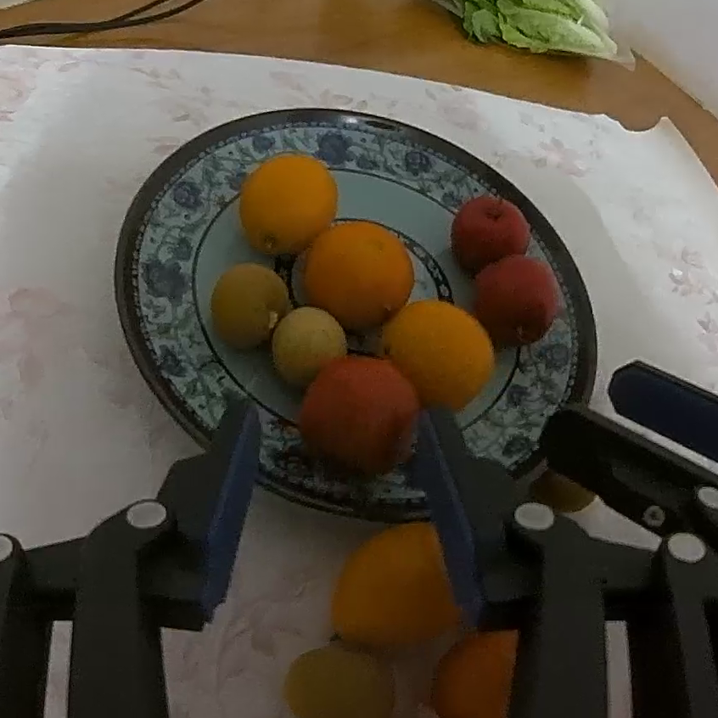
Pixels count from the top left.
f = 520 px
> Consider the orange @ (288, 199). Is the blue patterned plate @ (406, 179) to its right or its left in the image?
right
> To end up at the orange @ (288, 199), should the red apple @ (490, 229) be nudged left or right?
left
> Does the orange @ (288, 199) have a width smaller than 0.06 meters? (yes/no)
yes
